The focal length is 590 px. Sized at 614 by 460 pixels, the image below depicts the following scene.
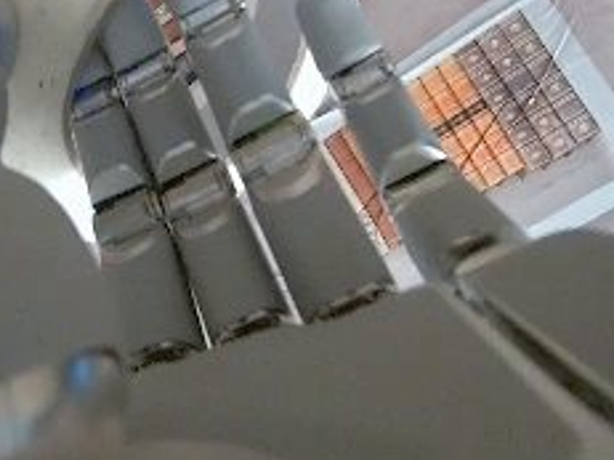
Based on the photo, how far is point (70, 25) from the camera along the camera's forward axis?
0.12 meters

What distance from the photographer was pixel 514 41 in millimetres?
524

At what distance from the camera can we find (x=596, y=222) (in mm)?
543

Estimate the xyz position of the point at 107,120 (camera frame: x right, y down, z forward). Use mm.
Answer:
(-44, -23, 126)

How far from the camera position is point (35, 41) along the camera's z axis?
117mm

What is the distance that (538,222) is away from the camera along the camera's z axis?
0.54 meters

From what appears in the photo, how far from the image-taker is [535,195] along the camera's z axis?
0.54 m

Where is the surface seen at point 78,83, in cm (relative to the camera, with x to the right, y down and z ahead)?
(-5.3, -3.1, 12.8)

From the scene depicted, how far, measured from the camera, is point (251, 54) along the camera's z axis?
113mm

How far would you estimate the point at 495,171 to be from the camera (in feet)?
1.76

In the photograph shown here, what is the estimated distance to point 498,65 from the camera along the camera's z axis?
1.726 ft
